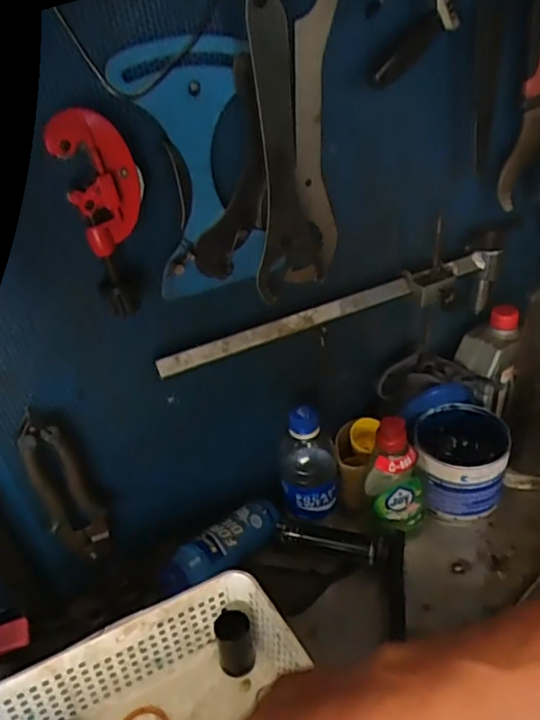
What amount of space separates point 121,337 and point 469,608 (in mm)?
424

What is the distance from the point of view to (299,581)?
619mm

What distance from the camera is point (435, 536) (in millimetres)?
658

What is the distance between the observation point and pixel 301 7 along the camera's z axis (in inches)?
17.67

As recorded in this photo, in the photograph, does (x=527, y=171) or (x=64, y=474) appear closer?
(x=64, y=474)

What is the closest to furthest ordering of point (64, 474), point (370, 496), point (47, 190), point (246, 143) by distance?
point (47, 190), point (246, 143), point (64, 474), point (370, 496)

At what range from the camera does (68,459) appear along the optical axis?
520 millimetres

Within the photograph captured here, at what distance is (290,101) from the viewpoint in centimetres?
45.7

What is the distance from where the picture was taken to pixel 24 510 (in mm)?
541

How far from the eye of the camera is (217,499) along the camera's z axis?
0.660 meters

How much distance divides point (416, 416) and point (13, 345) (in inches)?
17.30

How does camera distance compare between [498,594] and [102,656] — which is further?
[498,594]

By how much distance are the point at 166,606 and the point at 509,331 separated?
1.540 ft

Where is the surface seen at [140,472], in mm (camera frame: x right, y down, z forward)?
(-134, 116, 596)

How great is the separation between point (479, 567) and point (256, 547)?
23.6 centimetres

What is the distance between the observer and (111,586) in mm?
592

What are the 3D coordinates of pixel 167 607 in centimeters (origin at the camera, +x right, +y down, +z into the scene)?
(-8.9, 21.6, 50.0)

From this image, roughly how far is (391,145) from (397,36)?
0.379 feet

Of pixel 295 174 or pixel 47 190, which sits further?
pixel 295 174

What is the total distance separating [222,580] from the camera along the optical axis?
1.709 feet

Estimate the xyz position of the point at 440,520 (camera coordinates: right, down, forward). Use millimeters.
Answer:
(192, 181, 647)

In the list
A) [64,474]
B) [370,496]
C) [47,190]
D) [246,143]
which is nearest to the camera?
[47,190]

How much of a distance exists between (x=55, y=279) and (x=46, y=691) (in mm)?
333
